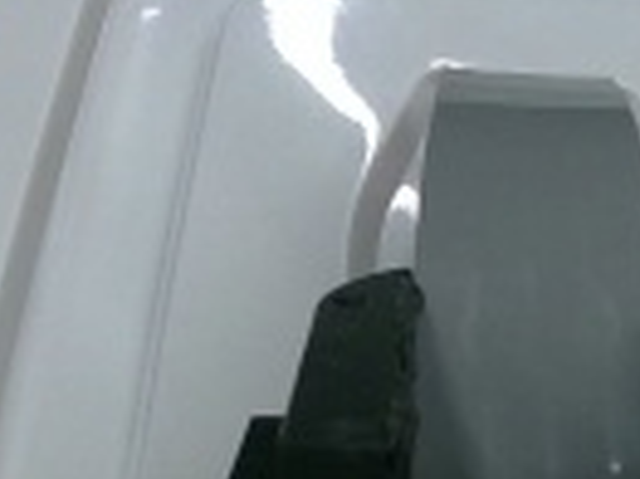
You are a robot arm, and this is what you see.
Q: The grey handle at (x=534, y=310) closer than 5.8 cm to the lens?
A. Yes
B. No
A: B.
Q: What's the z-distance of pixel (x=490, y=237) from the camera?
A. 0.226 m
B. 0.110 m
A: B.
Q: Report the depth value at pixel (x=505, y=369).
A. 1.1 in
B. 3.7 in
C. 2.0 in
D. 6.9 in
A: B.
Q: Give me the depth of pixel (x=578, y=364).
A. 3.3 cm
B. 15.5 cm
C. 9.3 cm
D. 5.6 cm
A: C.
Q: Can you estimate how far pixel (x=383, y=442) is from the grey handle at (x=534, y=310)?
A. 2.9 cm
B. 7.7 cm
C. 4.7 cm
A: A.
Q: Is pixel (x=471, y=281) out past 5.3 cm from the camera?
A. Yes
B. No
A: A.
